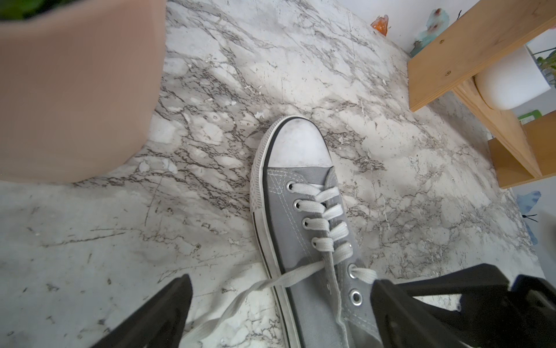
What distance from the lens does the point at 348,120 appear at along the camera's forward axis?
0.943ft

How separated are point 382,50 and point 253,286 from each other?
0.486m

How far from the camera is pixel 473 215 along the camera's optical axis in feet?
1.254

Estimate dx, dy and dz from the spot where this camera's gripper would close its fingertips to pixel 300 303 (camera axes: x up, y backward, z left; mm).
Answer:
(-28, -34, -13)

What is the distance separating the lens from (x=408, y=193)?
0.303 m

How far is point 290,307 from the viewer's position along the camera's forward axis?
13.1 cm

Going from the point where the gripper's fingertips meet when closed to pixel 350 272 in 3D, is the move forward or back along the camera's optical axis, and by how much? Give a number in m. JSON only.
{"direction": "forward", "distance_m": 0.031}

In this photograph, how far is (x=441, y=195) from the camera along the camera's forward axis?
1.143 feet

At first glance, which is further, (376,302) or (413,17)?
(413,17)

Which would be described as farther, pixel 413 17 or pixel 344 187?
pixel 413 17

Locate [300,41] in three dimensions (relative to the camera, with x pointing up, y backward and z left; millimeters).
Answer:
(190, -291, -29)

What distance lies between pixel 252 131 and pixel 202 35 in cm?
11.5

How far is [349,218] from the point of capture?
233 millimetres

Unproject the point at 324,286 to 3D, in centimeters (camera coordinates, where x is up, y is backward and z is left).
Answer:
(-6.9, -13.2, -2.9)

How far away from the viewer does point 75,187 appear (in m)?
0.131

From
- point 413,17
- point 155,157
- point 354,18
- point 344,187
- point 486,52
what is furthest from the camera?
point 413,17

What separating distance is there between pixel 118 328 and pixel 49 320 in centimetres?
9.8

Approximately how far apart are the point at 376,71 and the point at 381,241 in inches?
11.77

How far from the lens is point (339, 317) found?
0.397 feet

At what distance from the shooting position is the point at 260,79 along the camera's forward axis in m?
0.233

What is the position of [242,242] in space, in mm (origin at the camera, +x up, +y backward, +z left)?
(-53, -171, 33)

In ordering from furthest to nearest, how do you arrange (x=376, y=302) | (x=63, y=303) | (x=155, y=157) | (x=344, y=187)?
1. (x=344, y=187)
2. (x=155, y=157)
3. (x=63, y=303)
4. (x=376, y=302)

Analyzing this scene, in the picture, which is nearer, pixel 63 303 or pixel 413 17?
pixel 63 303

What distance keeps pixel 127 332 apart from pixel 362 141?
299 mm

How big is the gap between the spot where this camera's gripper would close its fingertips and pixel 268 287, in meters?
0.083

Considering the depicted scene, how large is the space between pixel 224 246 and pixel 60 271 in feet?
0.320

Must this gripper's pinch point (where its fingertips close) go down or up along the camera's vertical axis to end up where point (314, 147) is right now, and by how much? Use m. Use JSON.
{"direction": "up", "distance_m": 0.074}
